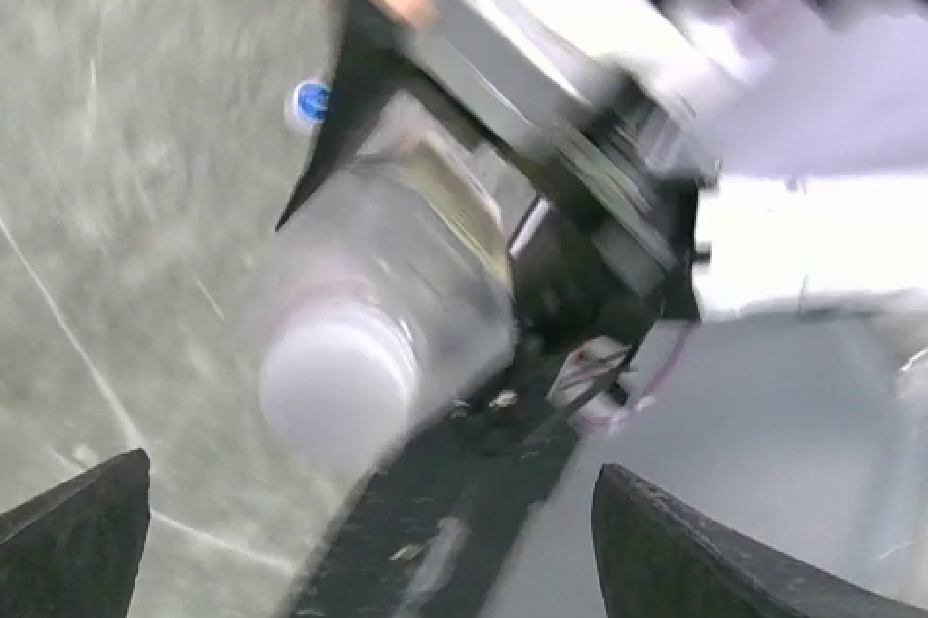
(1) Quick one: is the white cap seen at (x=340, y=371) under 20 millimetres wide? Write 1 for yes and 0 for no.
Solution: 0
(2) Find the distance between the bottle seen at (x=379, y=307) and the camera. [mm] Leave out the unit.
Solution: 206
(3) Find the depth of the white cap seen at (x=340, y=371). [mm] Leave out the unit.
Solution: 188
